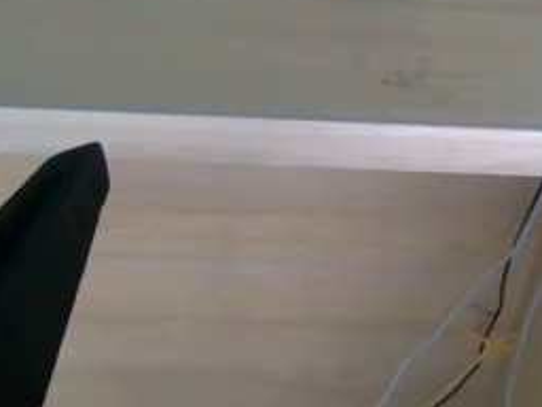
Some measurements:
Q: Which is at a greater distance from the camera, the surface at (109,355) or the surface at (479,5)?
A: surface at (109,355)
Q: Report the depth value at the surface at (308,9). I need it in cm. Number only.
A: 29.8
Q: The surface at (255,282) or the surface at (221,115): which one is farther away from the camera?
A: surface at (255,282)
